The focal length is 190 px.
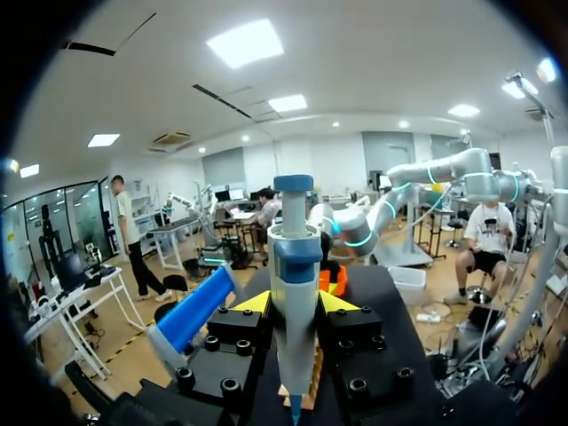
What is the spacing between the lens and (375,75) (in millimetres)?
1818

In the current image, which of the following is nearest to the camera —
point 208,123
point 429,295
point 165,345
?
point 165,345

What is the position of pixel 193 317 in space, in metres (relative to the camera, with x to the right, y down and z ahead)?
(-0.201, 0.193, 0.307)

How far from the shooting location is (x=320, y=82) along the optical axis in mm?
2167

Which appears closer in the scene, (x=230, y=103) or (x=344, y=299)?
(x=344, y=299)

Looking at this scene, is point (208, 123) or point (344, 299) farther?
point (208, 123)

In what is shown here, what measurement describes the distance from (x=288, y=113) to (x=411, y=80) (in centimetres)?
248.1

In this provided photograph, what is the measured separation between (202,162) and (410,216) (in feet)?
20.845

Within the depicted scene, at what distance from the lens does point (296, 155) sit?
17.137 feet

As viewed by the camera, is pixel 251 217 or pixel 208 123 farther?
pixel 208 123

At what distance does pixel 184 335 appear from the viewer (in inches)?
10.46

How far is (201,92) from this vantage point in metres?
1.873

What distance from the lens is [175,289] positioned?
1.325 meters

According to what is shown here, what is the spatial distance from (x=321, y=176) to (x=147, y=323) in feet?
17.341

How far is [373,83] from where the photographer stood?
208.0 centimetres

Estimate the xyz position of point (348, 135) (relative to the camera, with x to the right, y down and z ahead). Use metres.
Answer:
(1.643, -2.553, 4.988)

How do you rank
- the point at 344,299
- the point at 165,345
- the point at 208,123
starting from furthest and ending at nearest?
the point at 208,123 → the point at 344,299 → the point at 165,345

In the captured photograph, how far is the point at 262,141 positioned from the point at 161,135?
9.967 ft

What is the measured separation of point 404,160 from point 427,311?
4951 millimetres

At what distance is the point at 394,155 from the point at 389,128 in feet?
2.919

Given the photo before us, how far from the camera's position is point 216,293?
1.324ft

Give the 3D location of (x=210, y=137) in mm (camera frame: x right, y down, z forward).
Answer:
(-1969, -2036, 3902)

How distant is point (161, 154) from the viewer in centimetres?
402.3
